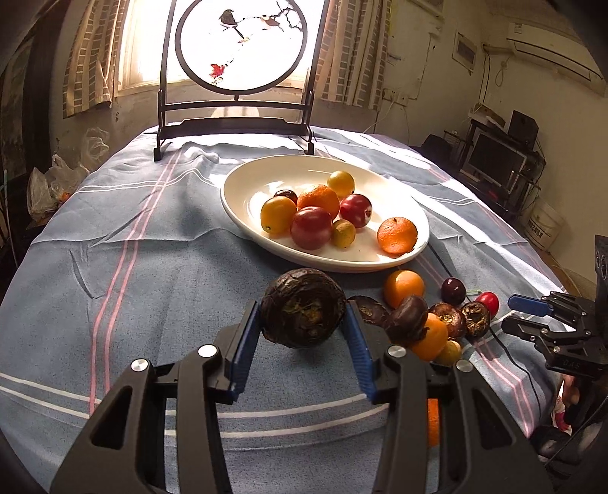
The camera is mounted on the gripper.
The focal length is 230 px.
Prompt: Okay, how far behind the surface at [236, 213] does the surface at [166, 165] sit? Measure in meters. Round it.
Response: 0.12

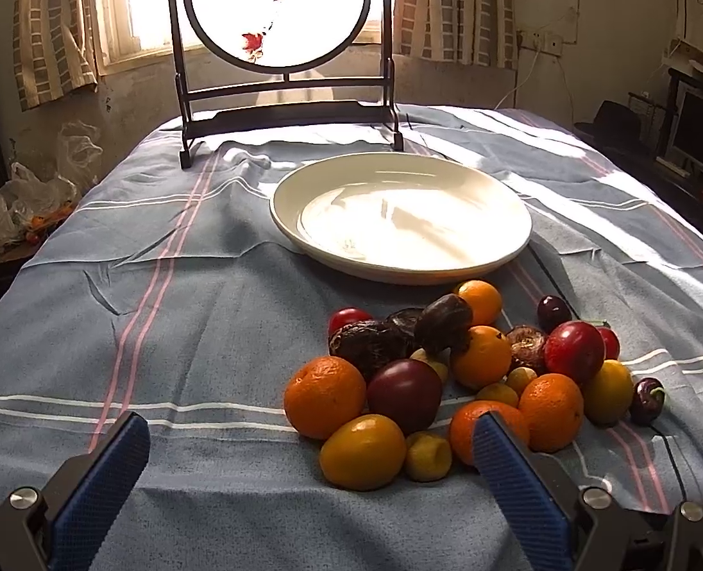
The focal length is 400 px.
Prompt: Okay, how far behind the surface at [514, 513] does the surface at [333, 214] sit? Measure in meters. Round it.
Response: 0.32

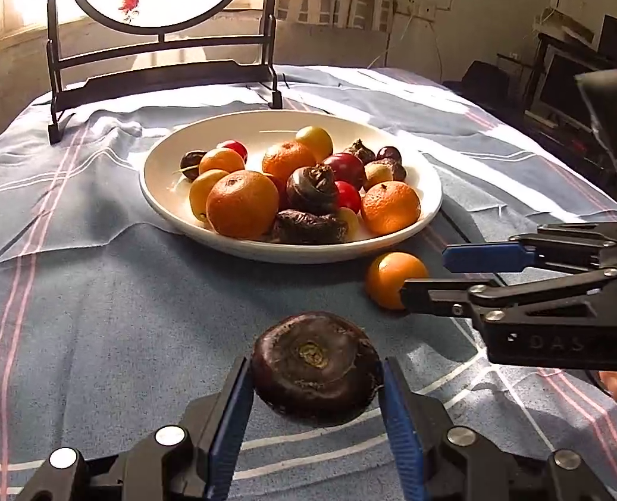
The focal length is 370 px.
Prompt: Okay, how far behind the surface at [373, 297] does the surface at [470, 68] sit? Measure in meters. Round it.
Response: 1.05

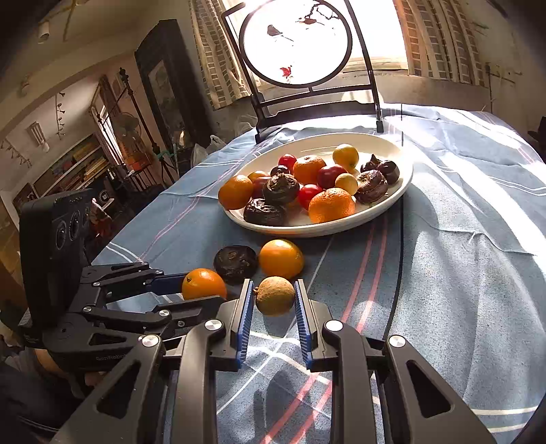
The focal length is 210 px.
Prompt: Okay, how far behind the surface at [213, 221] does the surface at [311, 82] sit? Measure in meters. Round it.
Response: 0.15

